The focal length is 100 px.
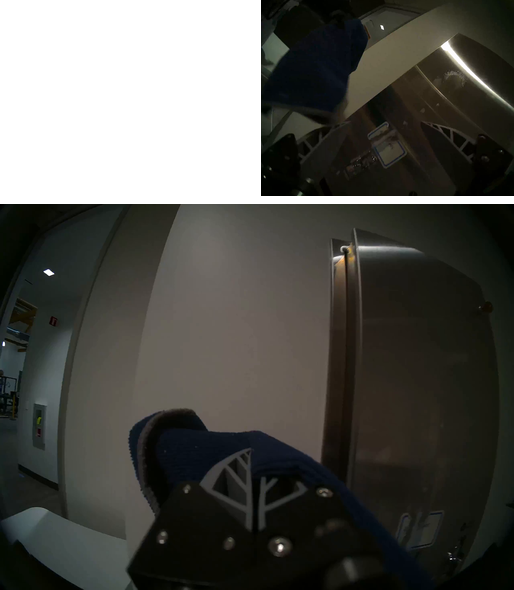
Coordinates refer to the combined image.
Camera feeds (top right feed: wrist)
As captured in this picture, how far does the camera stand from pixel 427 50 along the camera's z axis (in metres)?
0.39

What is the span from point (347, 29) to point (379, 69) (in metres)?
0.24

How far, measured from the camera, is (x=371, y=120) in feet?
0.85

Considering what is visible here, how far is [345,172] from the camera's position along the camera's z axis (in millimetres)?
214

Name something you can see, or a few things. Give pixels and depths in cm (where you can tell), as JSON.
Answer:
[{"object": "label", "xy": [390, 152], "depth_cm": 21.3}, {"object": "cloth", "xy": [316, 65]}]

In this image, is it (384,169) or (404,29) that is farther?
(404,29)

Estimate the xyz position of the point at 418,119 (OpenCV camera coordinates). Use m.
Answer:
(0.069, 0.049, 0.229)

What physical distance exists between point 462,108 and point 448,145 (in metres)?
0.19

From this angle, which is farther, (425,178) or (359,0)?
(359,0)

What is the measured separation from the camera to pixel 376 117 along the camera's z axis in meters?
0.26

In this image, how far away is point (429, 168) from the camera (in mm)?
180

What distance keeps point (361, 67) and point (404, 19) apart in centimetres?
196.1

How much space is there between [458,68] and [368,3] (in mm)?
1812

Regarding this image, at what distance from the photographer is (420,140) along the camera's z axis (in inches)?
8.19

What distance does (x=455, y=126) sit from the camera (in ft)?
0.66

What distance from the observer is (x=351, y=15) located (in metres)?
0.17

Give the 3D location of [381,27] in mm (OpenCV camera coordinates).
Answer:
(-176, -2056, 2750)

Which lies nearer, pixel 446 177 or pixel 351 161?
pixel 446 177
